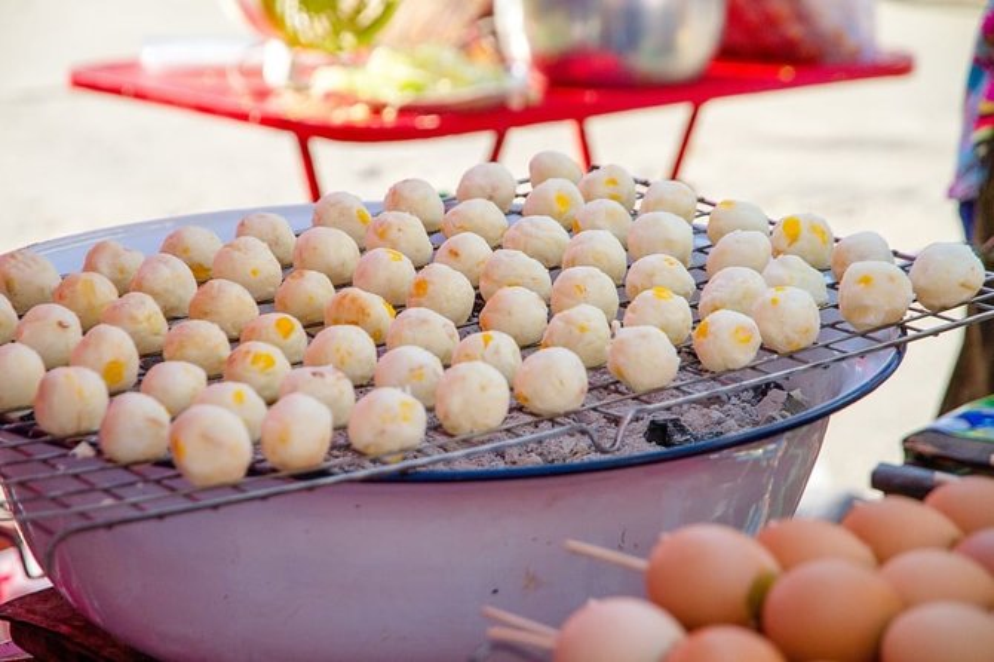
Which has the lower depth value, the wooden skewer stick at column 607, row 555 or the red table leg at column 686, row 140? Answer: the wooden skewer stick
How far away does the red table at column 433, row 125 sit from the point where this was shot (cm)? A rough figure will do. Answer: 190 centimeters
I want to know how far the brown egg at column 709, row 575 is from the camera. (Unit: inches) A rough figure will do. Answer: 31 inches
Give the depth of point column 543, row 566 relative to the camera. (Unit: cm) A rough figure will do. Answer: 94 centimeters
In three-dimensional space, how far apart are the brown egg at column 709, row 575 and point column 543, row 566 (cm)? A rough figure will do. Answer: 16 centimeters
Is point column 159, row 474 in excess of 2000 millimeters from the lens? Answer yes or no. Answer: no
